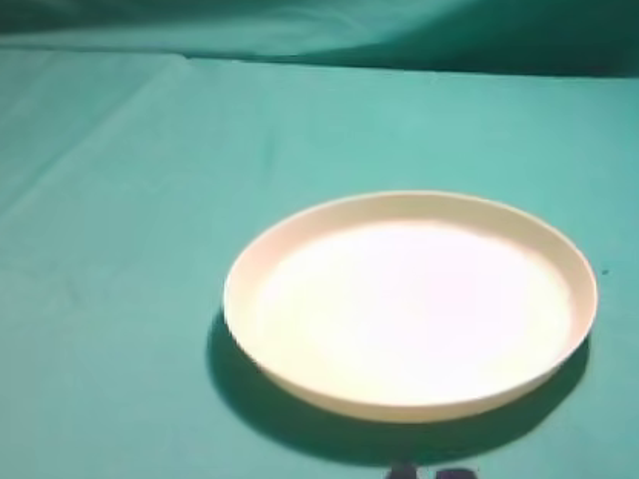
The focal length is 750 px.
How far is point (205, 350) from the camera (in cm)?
36.6
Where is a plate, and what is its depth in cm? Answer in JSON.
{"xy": [395, 304], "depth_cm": 39.6}
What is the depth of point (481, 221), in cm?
44.6
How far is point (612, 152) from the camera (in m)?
0.545
